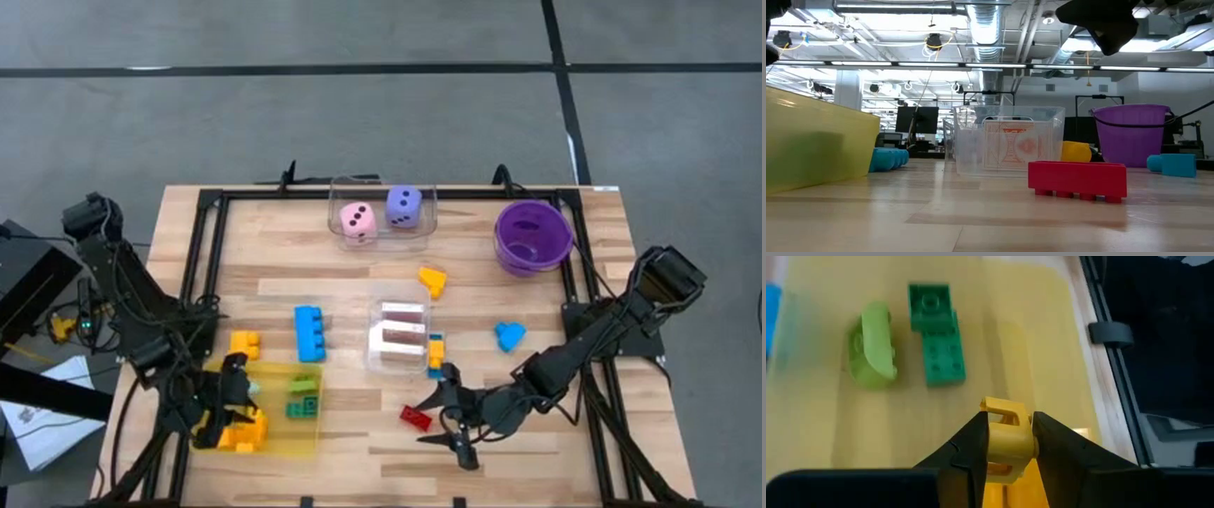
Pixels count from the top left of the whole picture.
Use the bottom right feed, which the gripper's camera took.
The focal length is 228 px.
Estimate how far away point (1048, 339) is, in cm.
24.1
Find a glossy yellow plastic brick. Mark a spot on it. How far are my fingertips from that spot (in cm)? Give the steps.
Where the fingertips would meet: pixel (1012, 423), depth ≈ 11.0 cm
Glossy yellow plastic brick: pixel (1005, 439), depth ≈ 8.9 cm
Ahead = object depth - fingertip depth = 8.9 - 11.0 = -2.1 cm
Right of the fingertips ≈ -0.5 cm
Down from the fingertips ≈ 0.3 cm
Straight-line distance = √(ahead² + right² + down²) = √((-2.1)² + (-0.5)² + 0.3²) = 2.2 cm
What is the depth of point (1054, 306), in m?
0.257
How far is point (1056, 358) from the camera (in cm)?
23.7
